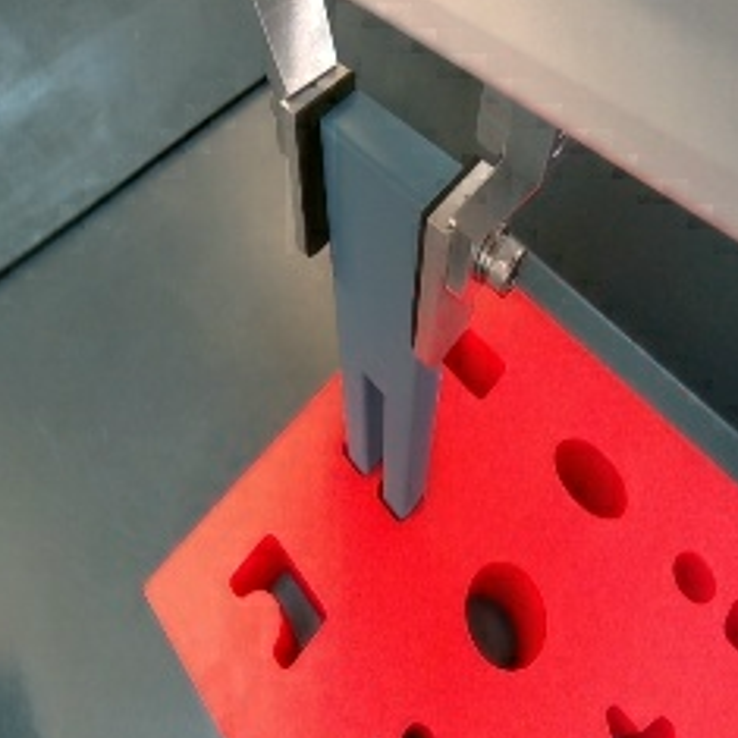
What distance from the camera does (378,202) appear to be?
12.5cm

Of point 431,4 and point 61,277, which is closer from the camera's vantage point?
point 431,4

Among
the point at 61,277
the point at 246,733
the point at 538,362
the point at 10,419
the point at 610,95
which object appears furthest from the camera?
the point at 61,277

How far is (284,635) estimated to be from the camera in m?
0.217

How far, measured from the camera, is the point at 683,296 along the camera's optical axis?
302 millimetres

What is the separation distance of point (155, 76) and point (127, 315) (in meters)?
0.163

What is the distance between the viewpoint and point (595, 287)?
13.46 inches

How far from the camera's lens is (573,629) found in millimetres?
211

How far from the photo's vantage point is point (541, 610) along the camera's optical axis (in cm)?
21.7

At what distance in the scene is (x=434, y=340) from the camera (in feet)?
0.425

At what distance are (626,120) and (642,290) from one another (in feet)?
0.932

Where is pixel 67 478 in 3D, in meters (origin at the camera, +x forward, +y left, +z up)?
(0.288, 0.183, -0.050)

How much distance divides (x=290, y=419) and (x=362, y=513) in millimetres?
91

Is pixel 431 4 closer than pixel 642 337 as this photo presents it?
Yes

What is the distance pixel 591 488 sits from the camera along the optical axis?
259 mm

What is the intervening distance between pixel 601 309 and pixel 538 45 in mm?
301

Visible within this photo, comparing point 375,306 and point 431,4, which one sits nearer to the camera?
point 431,4

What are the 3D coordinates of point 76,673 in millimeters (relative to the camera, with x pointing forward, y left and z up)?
(245, 151, -119)

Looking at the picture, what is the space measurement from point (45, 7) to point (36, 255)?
0.456 ft

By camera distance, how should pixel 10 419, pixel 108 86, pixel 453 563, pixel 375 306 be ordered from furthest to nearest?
pixel 108 86 > pixel 10 419 > pixel 453 563 > pixel 375 306

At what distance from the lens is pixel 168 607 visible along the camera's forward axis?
0.213 meters

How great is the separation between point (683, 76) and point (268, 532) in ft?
0.668

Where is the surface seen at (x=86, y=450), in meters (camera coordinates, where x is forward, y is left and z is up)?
(0.295, 0.175, -0.038)
